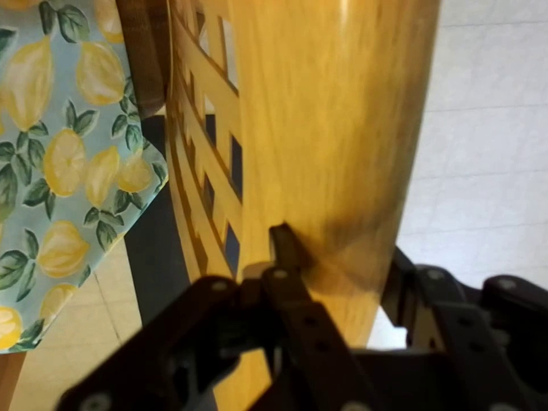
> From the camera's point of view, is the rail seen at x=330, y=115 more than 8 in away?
No
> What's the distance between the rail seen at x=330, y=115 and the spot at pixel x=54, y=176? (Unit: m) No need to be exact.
0.43 m
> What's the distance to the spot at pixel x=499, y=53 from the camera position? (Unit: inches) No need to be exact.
44 in
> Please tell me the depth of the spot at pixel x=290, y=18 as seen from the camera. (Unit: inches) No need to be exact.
5 in
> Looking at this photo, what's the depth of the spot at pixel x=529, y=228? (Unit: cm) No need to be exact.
149 cm
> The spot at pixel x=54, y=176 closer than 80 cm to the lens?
Yes
